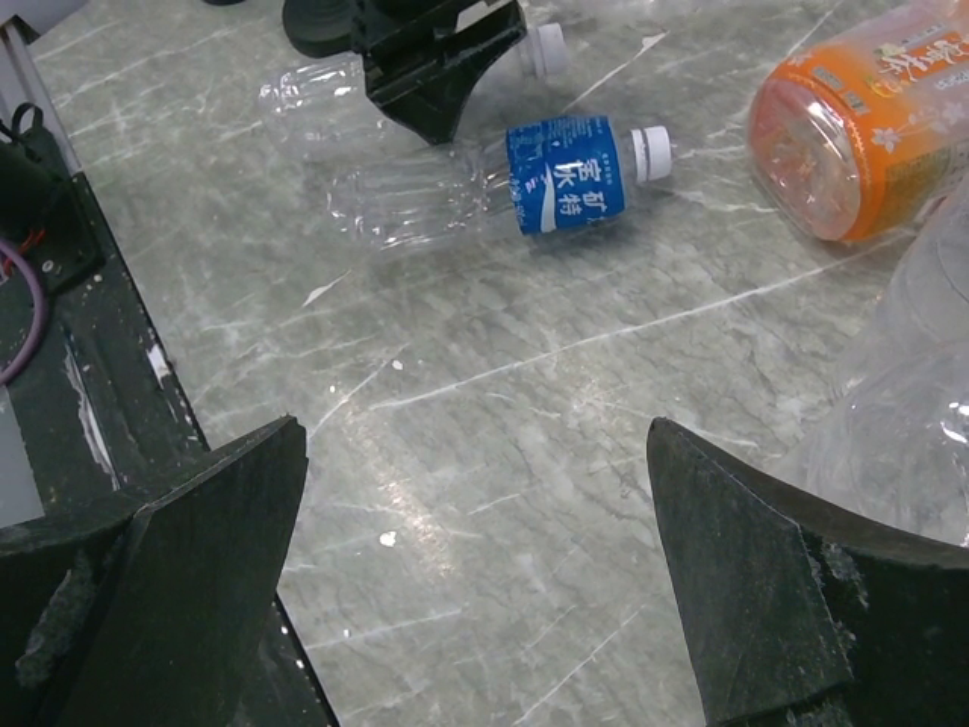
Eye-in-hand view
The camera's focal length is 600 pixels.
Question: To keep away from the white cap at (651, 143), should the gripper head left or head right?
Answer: left

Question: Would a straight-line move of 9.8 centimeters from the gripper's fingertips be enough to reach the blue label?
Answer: No

